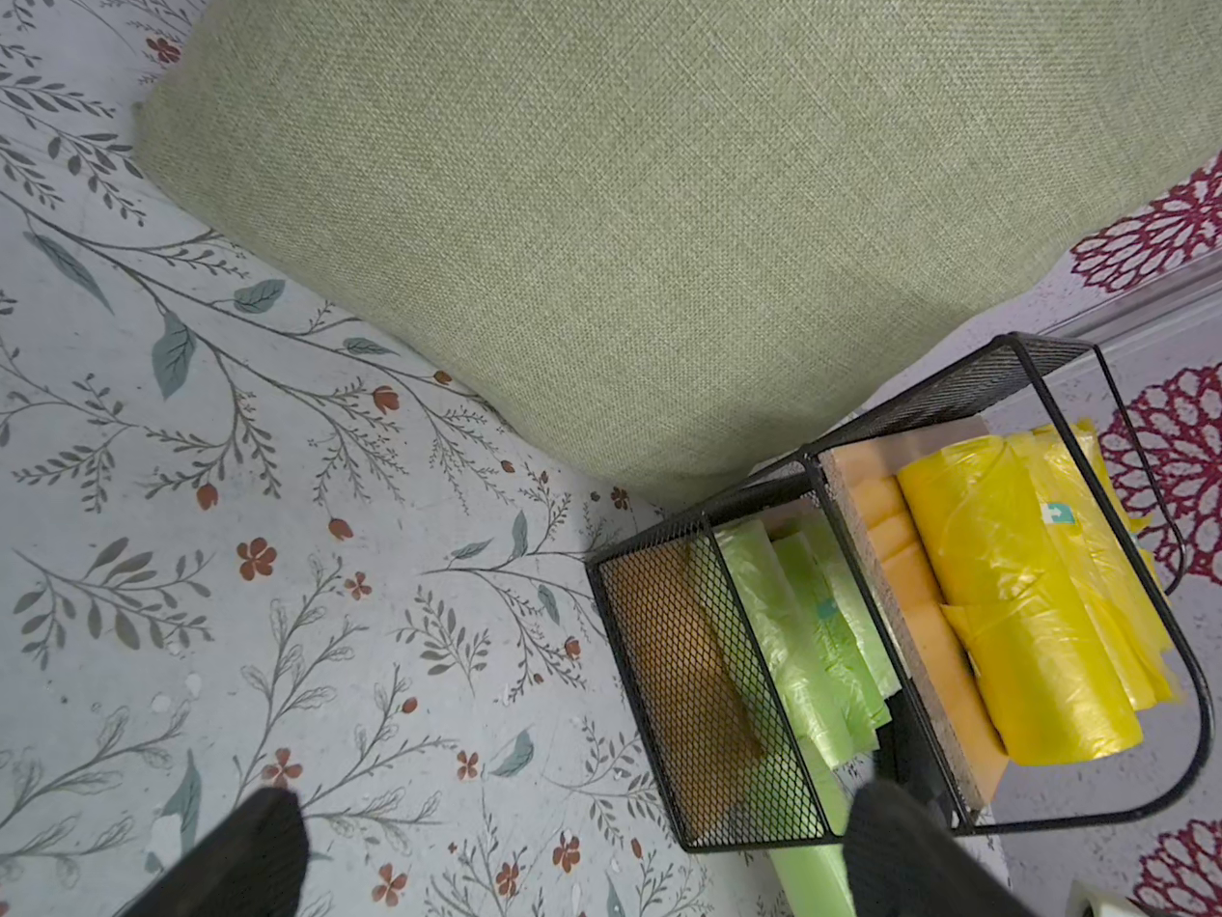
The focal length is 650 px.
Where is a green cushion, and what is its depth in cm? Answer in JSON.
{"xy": [666, 141], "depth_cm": 22.8}
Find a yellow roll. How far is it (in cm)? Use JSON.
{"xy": [1052, 684], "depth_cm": 26.9}
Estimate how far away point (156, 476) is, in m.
0.256
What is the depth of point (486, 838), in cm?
29.0
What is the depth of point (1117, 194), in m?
0.293
